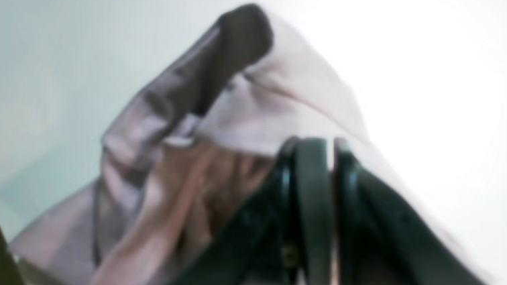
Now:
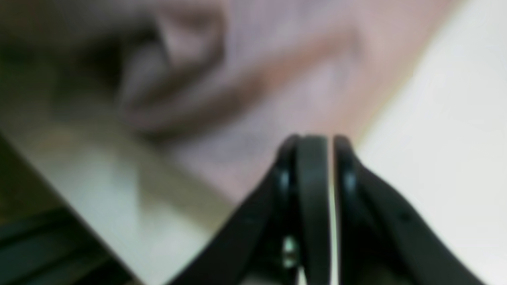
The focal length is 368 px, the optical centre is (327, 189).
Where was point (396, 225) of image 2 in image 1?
on the gripper
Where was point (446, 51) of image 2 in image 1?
out of view
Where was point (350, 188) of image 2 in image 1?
on the gripper
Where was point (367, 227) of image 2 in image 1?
on the gripper
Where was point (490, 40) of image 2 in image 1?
out of view
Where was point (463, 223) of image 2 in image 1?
out of view
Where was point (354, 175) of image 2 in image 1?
on the gripper
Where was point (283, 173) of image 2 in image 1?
on the gripper
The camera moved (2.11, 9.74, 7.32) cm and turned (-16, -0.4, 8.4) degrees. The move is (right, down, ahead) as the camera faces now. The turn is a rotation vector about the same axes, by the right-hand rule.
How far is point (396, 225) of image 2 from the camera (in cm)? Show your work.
Match in image 1: it moves with the camera, so can't triangulate
Depth by eye ~ 8.0 cm
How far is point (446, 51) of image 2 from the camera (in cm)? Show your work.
Match in image 1: out of view, so can't triangulate
Depth by eye ~ 18.5 cm
